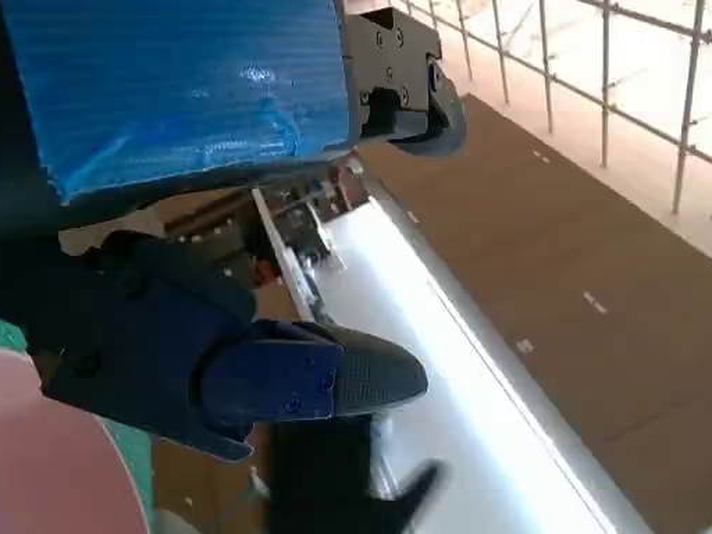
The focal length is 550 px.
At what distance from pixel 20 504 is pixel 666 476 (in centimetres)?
188.6

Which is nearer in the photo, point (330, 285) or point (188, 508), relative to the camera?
point (188, 508)

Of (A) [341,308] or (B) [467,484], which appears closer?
(B) [467,484]

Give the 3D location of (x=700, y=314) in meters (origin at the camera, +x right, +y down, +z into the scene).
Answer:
(1.317, 0.183, 2.074)

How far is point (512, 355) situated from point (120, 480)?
205.7 centimetres

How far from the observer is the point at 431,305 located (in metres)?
2.714

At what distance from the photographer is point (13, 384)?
0.319 meters

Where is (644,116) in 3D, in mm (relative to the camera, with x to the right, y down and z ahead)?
(1603, -839, 2978)

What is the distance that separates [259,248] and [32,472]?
111.14 inches

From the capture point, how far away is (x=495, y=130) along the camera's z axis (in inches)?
131.85

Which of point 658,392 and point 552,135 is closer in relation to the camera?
point 658,392

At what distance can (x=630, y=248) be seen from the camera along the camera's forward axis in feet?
7.886

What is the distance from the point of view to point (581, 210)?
266.5 centimetres

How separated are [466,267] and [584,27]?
63.84 inches

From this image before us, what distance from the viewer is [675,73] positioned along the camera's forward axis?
2.674 metres

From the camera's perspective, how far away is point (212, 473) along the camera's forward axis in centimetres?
197.3

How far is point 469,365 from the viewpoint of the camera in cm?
240.0

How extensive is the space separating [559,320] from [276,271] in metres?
1.474

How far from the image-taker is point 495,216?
2795 mm

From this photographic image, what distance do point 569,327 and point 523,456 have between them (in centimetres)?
54.8

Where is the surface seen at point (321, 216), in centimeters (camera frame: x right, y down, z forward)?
(-21.6, -32.4, 347.0)
